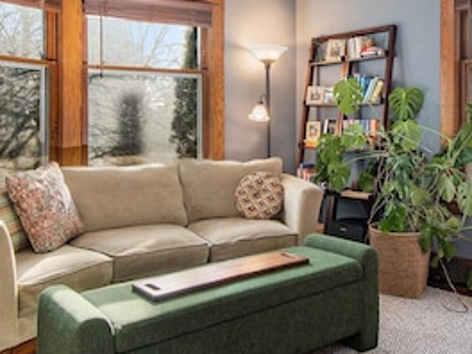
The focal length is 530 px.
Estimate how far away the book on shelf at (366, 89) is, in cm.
433.6
